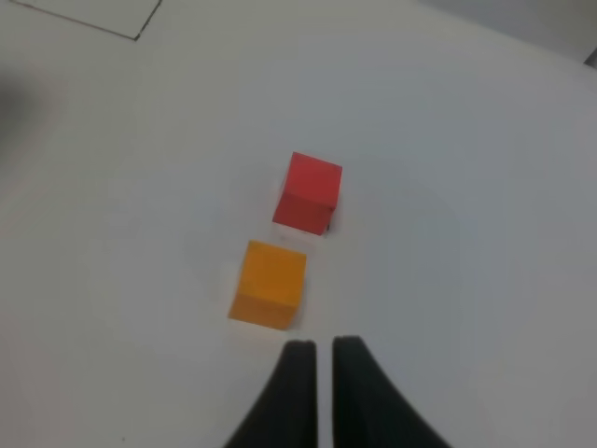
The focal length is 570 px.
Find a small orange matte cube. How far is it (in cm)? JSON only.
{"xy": [272, 275], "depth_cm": 35.6}
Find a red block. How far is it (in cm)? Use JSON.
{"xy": [308, 204], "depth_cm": 40.5}
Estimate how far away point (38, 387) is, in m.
0.320
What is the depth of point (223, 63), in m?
0.518
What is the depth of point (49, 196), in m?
0.391
